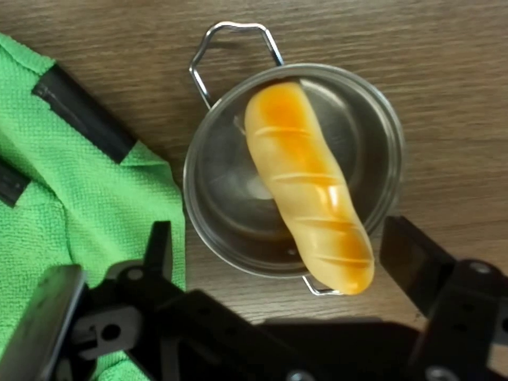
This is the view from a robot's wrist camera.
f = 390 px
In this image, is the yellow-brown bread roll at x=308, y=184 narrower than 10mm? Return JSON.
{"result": false}
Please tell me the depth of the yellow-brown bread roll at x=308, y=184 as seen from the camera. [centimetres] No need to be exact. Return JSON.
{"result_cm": 16}
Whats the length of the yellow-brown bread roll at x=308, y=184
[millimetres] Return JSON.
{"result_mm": 98}
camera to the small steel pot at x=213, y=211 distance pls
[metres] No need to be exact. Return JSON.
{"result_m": 0.20}
